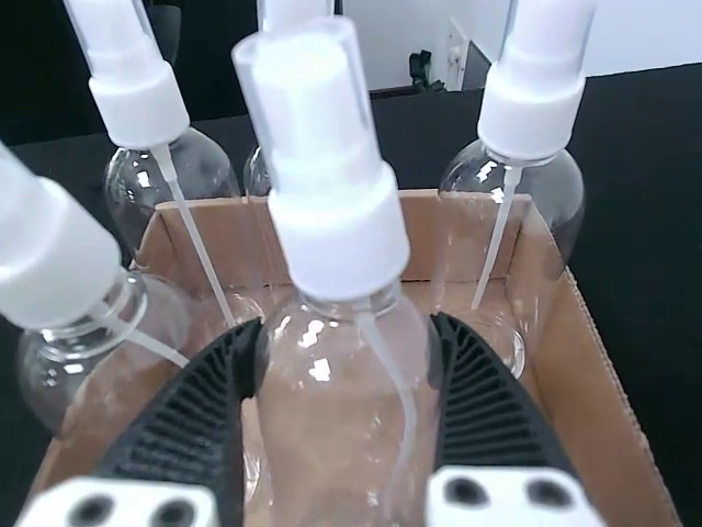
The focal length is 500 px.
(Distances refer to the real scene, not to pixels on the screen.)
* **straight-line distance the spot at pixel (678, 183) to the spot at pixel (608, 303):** 9.6 cm
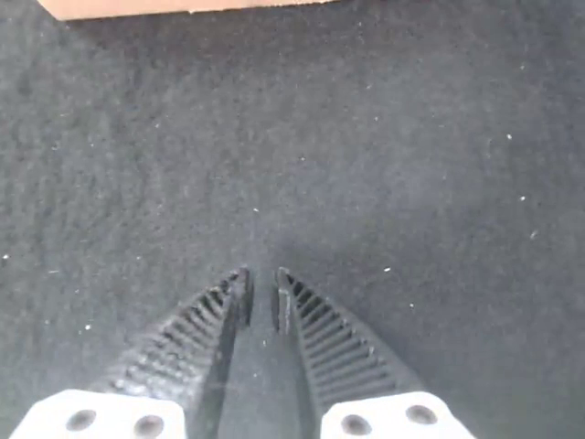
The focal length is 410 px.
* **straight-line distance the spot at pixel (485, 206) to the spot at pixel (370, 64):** 6.4 cm
